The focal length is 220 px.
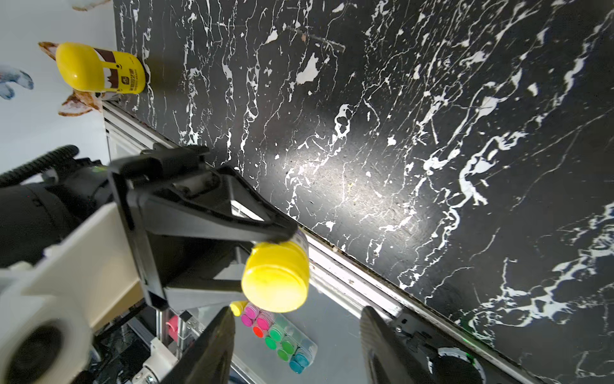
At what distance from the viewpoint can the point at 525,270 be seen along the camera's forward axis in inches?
10.24

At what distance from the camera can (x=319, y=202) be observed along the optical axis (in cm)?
36.0

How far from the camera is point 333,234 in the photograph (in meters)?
0.366

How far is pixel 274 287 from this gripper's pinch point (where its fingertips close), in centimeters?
1.7

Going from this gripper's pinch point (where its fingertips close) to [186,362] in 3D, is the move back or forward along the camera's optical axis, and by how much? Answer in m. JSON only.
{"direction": "back", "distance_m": 0.033}

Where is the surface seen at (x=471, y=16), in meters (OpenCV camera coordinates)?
(0.175, -0.168, 0.216)

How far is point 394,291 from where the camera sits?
34.7 centimetres

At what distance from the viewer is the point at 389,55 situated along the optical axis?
256mm

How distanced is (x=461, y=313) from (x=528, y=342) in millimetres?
76

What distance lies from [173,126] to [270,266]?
1.572 ft

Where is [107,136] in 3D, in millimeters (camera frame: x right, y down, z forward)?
(-530, -152, 598)

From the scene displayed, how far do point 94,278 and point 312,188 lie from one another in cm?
28.3

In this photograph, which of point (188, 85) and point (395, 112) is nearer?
point (395, 112)

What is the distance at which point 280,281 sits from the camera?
0.332 feet

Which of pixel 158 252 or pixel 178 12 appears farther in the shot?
pixel 178 12

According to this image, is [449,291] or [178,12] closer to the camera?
[449,291]

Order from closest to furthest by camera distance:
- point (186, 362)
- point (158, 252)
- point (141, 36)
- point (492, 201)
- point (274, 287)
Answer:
point (186, 362)
point (274, 287)
point (158, 252)
point (492, 201)
point (141, 36)

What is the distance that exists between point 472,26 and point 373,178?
178 mm

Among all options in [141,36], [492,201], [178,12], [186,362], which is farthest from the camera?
[141,36]

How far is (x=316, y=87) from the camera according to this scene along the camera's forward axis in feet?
1.002

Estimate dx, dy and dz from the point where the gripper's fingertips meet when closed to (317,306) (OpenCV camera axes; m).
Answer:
(0.038, 0.158, 0.337)

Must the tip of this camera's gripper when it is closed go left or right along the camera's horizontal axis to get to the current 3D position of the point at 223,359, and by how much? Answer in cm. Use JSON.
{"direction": "left", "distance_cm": 2.6}

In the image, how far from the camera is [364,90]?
0.279 meters

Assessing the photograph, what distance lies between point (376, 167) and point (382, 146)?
2.8 cm

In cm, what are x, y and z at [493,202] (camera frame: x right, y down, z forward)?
(23.1, 0.8, 25.4)

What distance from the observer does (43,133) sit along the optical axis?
0.496m

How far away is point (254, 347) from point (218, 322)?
24.47 inches
